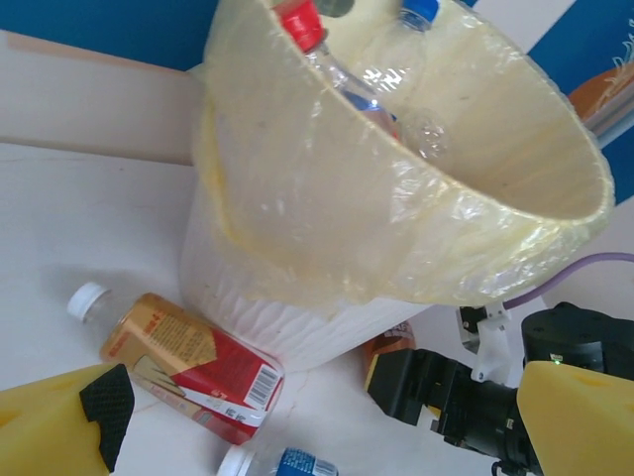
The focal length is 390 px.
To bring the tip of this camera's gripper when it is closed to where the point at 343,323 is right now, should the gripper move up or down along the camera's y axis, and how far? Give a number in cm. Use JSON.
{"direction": "down", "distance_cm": 2.6}

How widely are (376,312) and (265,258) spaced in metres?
0.090

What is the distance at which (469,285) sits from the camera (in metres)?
0.186

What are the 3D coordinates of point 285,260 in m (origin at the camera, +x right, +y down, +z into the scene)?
(-0.016, 0.012, 0.197)

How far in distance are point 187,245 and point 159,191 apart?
116 millimetres

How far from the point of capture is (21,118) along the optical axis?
38.4 centimetres

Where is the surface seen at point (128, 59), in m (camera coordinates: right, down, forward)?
(-0.178, -0.168, 0.363)

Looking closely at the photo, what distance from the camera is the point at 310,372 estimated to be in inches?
16.04

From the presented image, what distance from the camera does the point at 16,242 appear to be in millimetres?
350

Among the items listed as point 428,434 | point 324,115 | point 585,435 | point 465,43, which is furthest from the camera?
point 428,434

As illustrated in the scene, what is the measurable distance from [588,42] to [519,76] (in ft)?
0.909

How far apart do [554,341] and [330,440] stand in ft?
0.762

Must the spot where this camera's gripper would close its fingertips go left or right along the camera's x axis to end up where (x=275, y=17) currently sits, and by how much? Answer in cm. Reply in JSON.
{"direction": "left", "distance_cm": 2.0}

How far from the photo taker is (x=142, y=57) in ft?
1.199

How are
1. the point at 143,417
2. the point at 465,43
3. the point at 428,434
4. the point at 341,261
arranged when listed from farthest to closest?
the point at 428,434
the point at 465,43
the point at 143,417
the point at 341,261

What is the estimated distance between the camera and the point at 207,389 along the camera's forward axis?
296 millimetres

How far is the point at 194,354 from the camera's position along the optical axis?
30.3cm

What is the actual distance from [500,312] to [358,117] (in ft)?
0.901

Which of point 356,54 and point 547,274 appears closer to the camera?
point 547,274

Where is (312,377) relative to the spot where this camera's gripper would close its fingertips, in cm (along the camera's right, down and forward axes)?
(-0.7, 11.1, 31.2)

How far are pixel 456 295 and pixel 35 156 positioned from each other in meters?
0.437

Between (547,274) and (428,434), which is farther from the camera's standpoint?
(428,434)

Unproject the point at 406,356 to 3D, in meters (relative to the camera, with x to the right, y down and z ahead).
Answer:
(0.078, 0.105, 0.341)

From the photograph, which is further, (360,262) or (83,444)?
(360,262)

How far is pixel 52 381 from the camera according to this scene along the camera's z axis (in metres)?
0.081

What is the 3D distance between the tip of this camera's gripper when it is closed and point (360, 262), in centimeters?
9.1

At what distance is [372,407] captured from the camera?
16.46 inches
